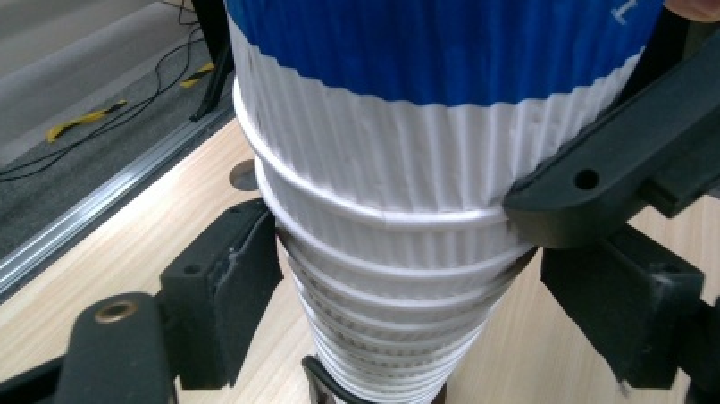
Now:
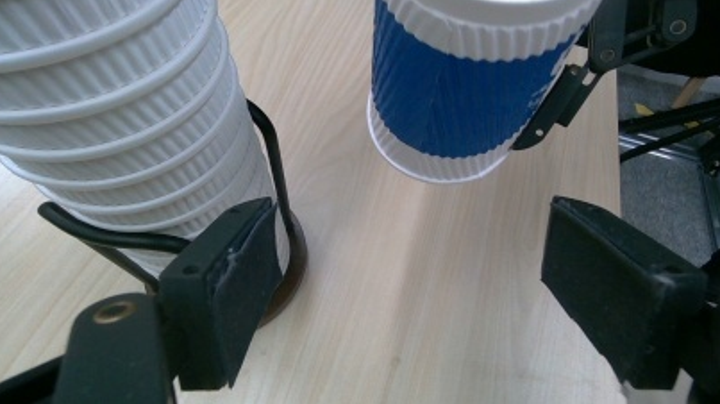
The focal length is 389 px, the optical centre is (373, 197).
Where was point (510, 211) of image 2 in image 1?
hidden
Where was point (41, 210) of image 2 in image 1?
[307, 363]
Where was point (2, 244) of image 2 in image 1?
hidden
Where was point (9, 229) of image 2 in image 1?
hidden
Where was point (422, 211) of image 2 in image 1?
[549, 355]
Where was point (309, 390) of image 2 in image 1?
out of view
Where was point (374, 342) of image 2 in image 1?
out of view
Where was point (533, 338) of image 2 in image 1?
out of view
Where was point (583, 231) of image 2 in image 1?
on the gripper
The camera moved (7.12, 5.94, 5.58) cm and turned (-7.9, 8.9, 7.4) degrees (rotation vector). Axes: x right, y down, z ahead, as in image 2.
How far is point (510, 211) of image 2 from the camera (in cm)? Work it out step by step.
Match in image 1: hidden, so can't triangulate
Estimated depth ≈ 32.0 cm
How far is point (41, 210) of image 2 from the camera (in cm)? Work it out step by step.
Match in image 1: (307, 363)
Lens distortion: small
With the camera's turn undone = (307, 363) rotated by (7.9, -8.9, -7.4) degrees = (266, 318)
Shift in x = 266 - 41 = 225 px
Pixels from centre = 266 - 373 = -107 px
Depth = (focal length · move right - pixels from centre · move ahead) / shift = (389 · 7.12 - (-107) · 5.58) / 225 = (2769.68 - (-597.06)) / 225 = 3366.74 / 225 = 15.0 cm
